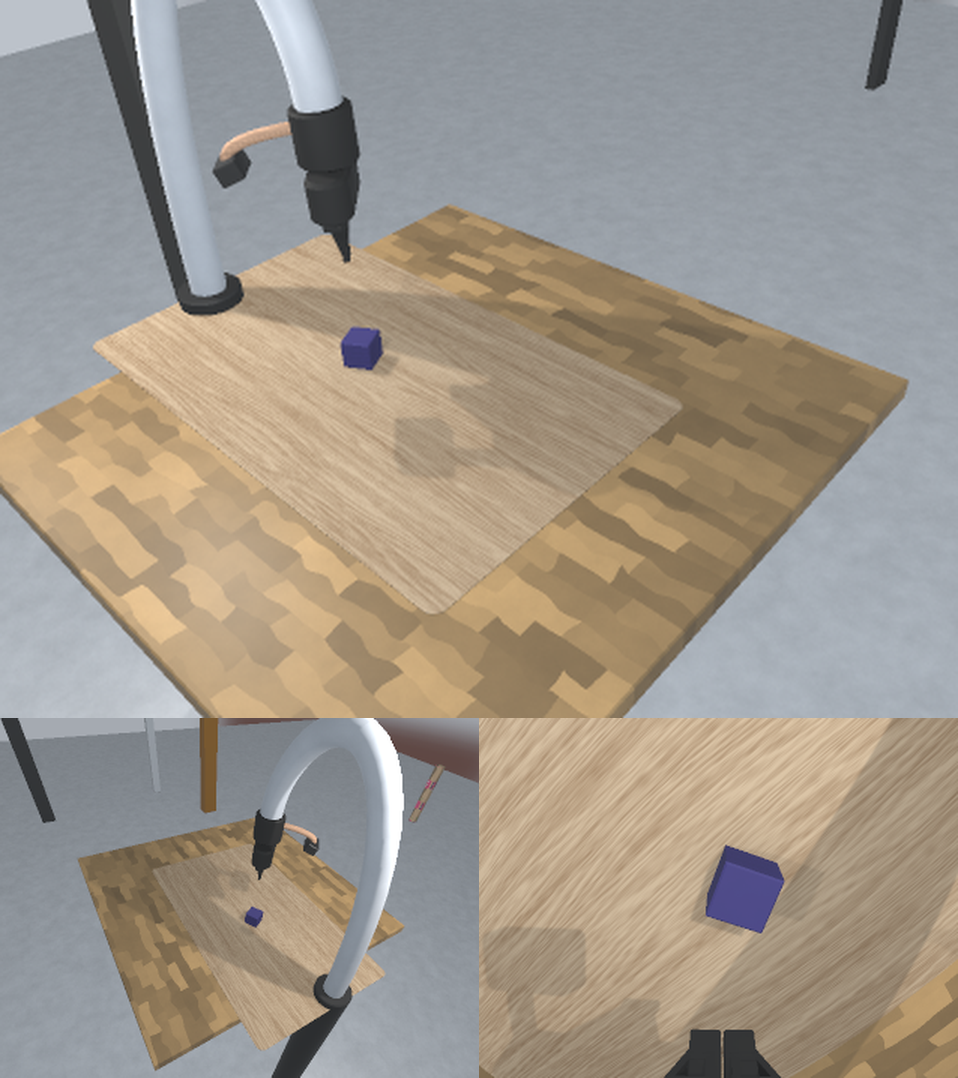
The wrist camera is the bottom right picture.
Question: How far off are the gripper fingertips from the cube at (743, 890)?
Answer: About 11.9cm.

